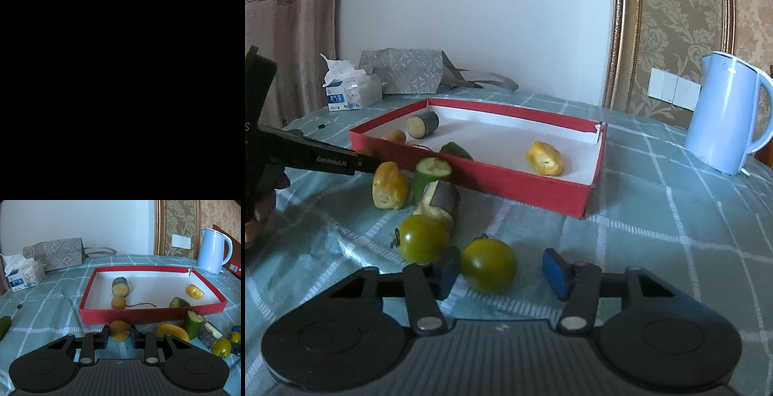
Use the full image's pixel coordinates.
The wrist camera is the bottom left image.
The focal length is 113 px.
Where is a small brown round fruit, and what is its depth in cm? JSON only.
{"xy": [119, 330], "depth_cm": 13.8}
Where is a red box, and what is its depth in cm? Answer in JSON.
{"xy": [152, 315], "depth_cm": 17.0}
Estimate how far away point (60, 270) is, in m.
0.412
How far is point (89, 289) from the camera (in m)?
0.230
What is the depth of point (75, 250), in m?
0.409
